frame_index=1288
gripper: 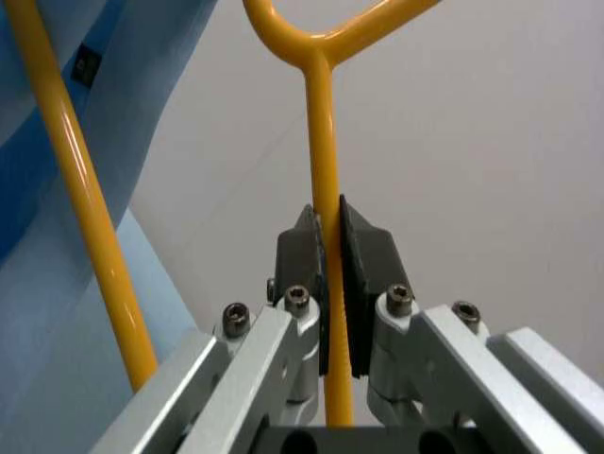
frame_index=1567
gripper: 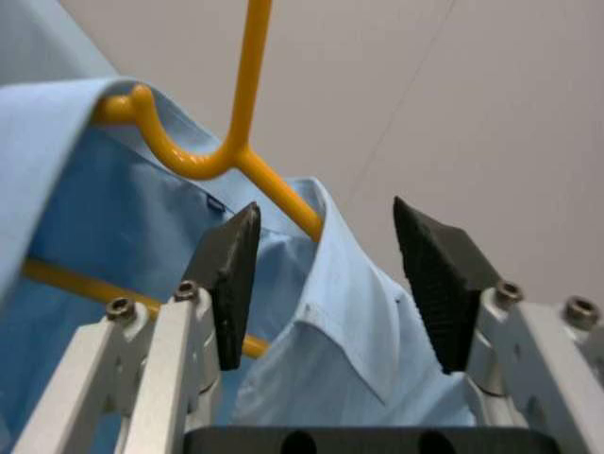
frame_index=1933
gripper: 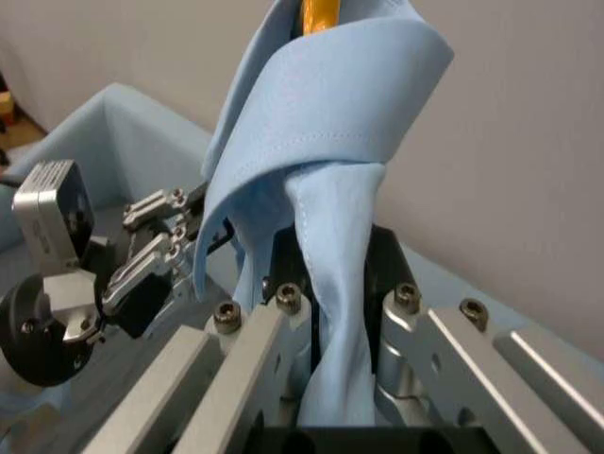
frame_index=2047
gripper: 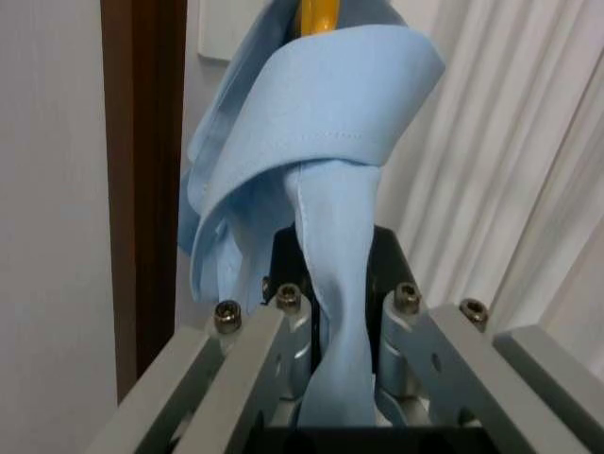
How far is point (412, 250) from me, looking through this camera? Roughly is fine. approximately 20 inches
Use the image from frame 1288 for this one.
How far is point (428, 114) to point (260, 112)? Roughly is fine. approximately 13 inches
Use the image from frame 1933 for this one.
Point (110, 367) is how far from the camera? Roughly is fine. approximately 32 inches
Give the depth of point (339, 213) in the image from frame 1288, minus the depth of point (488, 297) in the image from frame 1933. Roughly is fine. -20 inches
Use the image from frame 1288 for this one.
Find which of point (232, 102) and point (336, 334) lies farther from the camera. point (232, 102)
